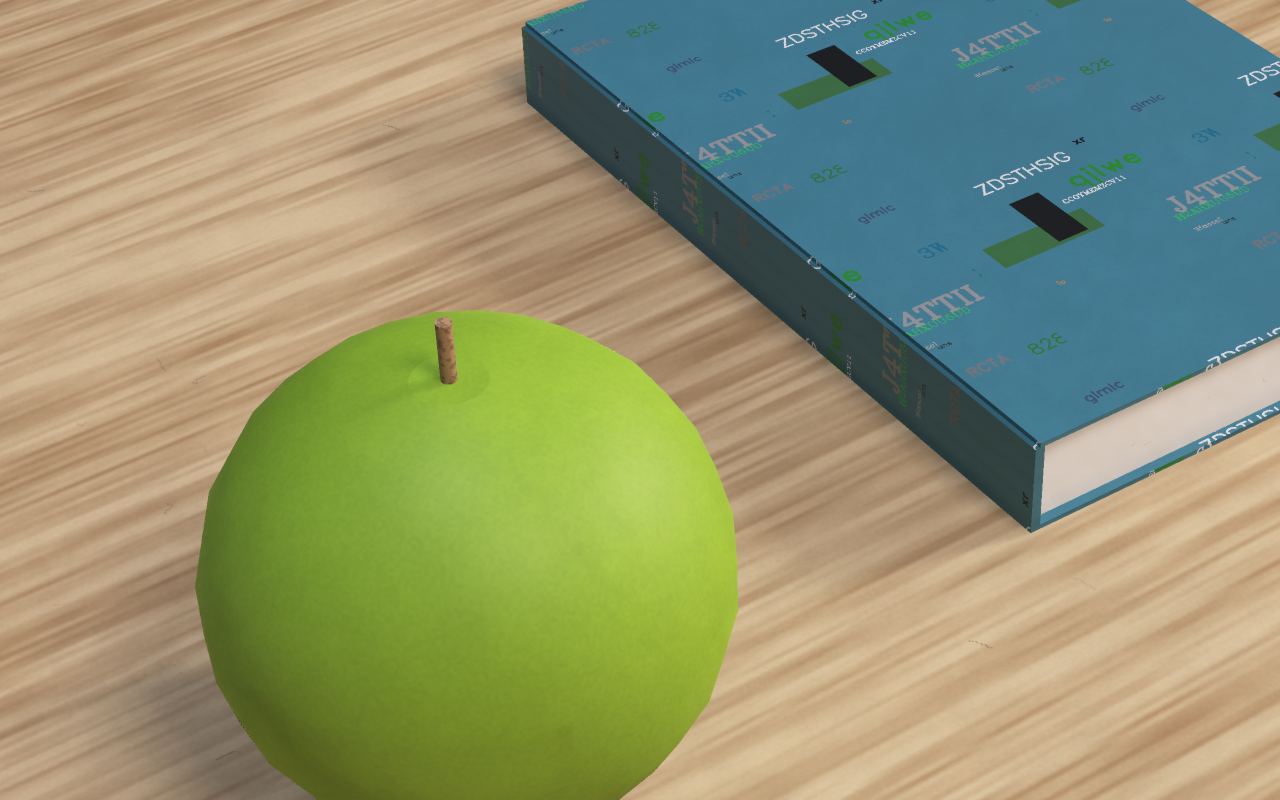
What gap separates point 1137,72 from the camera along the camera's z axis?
1.848ft

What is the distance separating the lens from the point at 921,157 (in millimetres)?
542

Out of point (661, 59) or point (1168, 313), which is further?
point (661, 59)

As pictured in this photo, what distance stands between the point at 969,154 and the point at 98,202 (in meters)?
0.178

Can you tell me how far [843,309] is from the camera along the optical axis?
51.3 centimetres

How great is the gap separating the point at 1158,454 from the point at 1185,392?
0.013 meters

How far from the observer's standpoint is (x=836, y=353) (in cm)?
52.2

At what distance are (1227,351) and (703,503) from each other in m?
0.126

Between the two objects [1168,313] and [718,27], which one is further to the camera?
[718,27]

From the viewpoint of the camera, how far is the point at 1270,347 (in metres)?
0.499

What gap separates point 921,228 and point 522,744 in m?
0.168

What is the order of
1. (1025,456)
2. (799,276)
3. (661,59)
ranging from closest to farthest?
(1025,456), (799,276), (661,59)

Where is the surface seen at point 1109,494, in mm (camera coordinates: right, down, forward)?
(82, 17, 492)

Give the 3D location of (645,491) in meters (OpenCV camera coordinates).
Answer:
(0.001, 0.013, 0.399)

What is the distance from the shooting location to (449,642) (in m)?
0.386

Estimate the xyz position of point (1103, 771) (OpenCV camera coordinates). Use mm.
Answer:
(73, 58, 440)

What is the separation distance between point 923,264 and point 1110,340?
0.040 m

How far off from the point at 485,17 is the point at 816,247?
0.458ft

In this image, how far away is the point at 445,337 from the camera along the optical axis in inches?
15.60

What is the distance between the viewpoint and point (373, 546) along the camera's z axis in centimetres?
38.8

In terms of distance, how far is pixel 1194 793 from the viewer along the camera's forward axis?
0.436 metres

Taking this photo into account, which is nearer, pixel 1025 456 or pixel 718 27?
pixel 1025 456

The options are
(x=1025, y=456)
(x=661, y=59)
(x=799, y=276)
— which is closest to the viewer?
(x=1025, y=456)
